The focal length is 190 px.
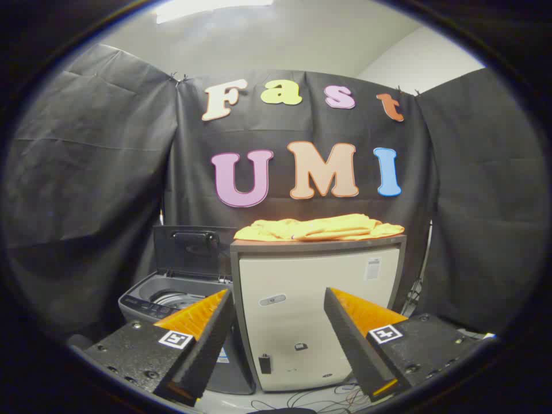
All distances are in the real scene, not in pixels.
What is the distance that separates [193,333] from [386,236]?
0.412m

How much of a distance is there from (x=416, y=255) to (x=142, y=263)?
159.7 cm

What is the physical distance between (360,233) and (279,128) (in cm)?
75.3

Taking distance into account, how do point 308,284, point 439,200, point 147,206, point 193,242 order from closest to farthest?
point 308,284
point 193,242
point 147,206
point 439,200

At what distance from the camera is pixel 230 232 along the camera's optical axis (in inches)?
25.26

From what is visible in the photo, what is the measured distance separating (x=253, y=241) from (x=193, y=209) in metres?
0.630

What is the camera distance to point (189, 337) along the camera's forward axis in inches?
2.32

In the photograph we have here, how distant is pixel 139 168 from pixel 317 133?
90.7 cm

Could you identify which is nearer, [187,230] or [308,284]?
[308,284]

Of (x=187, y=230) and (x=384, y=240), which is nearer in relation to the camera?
(x=384, y=240)

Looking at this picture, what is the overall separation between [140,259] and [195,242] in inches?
16.22

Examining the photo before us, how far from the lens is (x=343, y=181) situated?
2.826 ft

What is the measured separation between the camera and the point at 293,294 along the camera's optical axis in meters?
0.352

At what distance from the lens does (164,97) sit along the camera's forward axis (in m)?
0.780

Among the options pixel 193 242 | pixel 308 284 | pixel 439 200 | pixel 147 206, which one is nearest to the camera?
pixel 308 284

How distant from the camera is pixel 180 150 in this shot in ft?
2.847

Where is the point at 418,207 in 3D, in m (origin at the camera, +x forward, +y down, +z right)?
(0.916, -0.009, 0.874)

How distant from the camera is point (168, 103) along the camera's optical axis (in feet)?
2.677

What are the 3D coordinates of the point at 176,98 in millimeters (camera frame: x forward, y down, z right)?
(856, -781, -617)

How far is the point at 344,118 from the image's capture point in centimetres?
90.5

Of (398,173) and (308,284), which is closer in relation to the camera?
(308,284)

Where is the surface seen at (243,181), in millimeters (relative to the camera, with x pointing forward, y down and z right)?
(890, -138, -156)

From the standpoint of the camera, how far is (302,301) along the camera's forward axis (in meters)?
0.352
